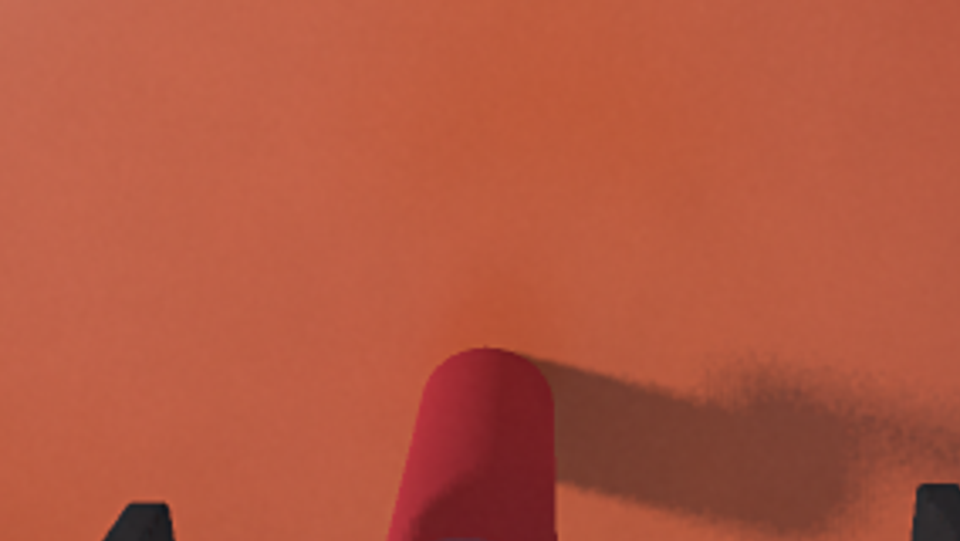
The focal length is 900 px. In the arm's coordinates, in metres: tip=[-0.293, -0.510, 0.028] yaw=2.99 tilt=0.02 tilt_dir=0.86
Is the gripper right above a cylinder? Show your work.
Cylinder: pixel (474, 525)
Going straight down, the gripper lands at: (544, 288)
Offset right in the picture ≈ -0.011 m
Offset up in the picture ≈ -0.013 m
Picture right, in the arm's axes = (cos(yaw), sin(yaw)) = (cos(2.99), sin(2.99)) = (-0.989, 0.151)
Picture up, in the arm's axes = (-sin(yaw), cos(yaw)) = (-0.151, -0.989)
Move = offset right × picture right + offset up × picture up = -0.011 × (-0.989, 0.151) + (-0.013) × (-0.151, -0.989) = (0.013, 0.011) m
Goal = tip + move = (-0.293, -0.510) + (0.013, 0.011) = (-0.280, -0.499) m
Distance to move = √(0.013² + 0.011²) = 0.017 m
Lined up (within 0.02 m)? 0.017 < 0.02, so yes
